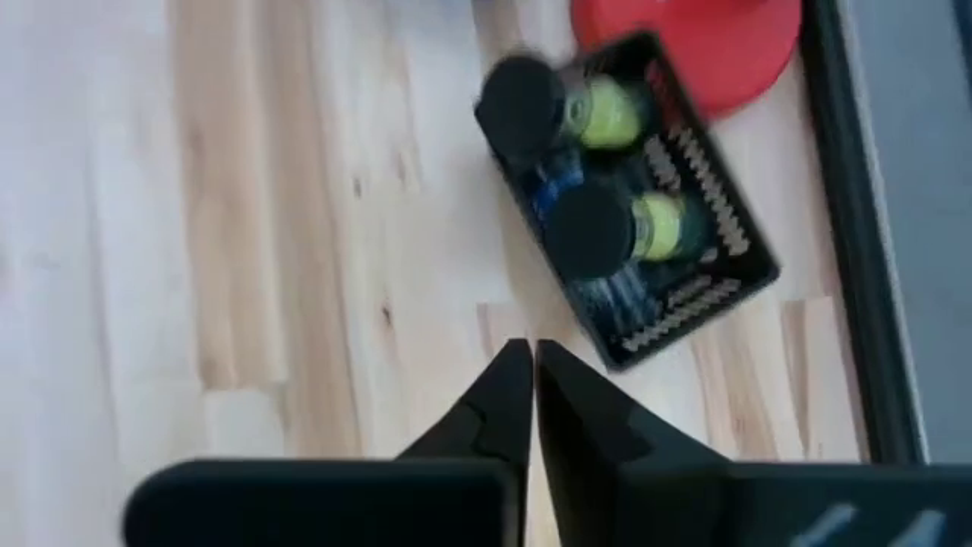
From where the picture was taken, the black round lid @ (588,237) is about 22.1 cm away.
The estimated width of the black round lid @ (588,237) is 3.9 cm.
